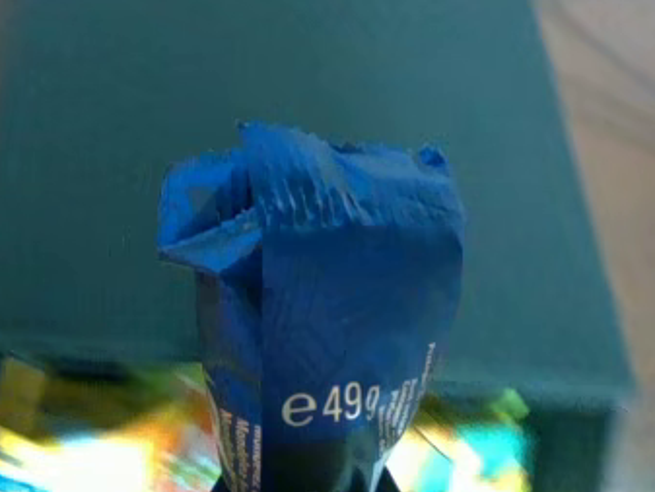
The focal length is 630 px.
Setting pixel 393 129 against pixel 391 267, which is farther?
pixel 393 129

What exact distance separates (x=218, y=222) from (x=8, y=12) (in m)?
0.161

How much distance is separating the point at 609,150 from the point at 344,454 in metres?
0.294

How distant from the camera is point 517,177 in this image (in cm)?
21.8

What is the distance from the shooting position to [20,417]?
6.15 inches

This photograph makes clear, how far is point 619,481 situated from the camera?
33.4 centimetres

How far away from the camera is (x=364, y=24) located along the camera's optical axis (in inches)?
8.61

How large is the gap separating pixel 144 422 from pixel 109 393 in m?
0.012

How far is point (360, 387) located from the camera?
64 millimetres

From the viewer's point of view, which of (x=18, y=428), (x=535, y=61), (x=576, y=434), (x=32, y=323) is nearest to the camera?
(x=18, y=428)

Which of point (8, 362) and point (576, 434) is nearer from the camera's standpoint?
point (8, 362)

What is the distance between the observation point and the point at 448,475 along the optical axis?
0.656 feet

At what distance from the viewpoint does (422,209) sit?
66 mm

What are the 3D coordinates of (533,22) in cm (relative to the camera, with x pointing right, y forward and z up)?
(8.8, 27.6, 9.5)

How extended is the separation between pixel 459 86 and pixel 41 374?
0.540 feet

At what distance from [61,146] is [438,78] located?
12.7 cm

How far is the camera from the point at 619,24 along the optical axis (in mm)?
317

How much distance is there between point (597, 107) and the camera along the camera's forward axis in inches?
12.30

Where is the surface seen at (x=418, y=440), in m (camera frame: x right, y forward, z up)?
(0.028, 0.195, -0.060)

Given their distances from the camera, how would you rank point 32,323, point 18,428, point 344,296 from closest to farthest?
point 344,296, point 18,428, point 32,323

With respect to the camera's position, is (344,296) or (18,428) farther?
(18,428)

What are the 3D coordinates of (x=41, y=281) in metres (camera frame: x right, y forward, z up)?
(-0.086, 0.185, -0.011)
